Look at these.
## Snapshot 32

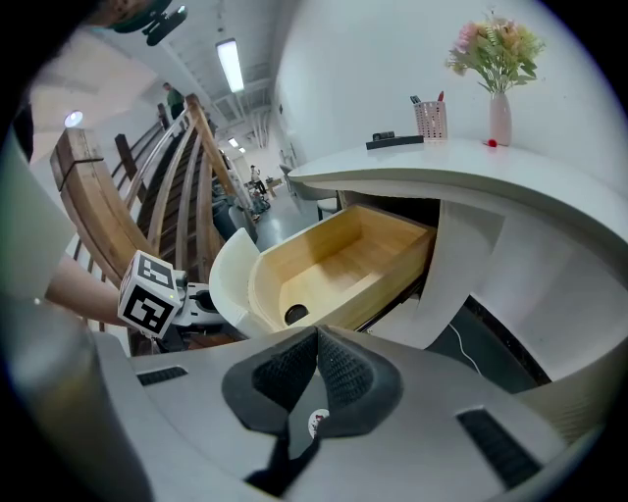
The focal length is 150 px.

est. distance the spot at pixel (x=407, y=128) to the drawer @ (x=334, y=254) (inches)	27.9
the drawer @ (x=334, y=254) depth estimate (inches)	15.9
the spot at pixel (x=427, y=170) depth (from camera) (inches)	2.8
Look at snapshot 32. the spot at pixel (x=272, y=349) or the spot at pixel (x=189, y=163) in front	spot at pixel (x=272, y=349)
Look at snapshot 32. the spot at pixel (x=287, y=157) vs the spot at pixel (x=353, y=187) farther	spot at pixel (x=287, y=157)
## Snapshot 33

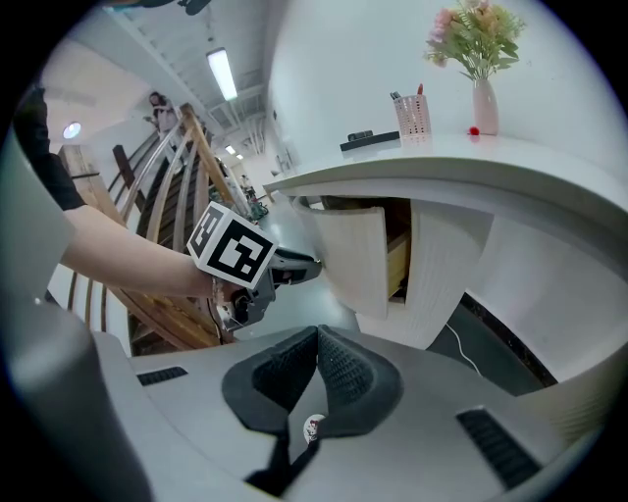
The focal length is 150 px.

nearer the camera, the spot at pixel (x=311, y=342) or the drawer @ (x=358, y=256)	spot at pixel (x=311, y=342)
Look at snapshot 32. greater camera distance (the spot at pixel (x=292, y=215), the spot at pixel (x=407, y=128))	spot at pixel (x=292, y=215)
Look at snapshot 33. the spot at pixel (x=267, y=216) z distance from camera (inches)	127.8
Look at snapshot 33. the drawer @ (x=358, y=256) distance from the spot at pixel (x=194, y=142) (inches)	99.4
